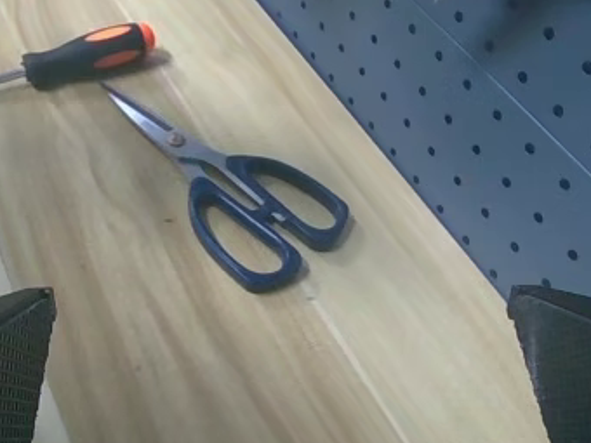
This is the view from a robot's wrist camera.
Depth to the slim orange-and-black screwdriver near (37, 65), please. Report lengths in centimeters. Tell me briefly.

In camera coordinates, the slim orange-and-black screwdriver near (37, 65) has a depth of 41.9 centimeters.

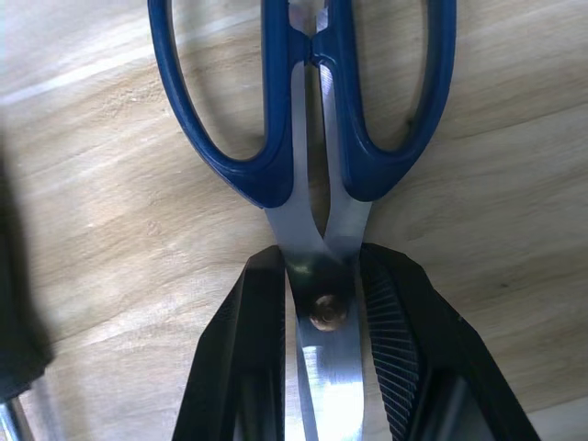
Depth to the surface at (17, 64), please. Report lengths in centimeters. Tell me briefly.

In camera coordinates, the surface at (17, 64) has a depth of 10.7 centimeters.

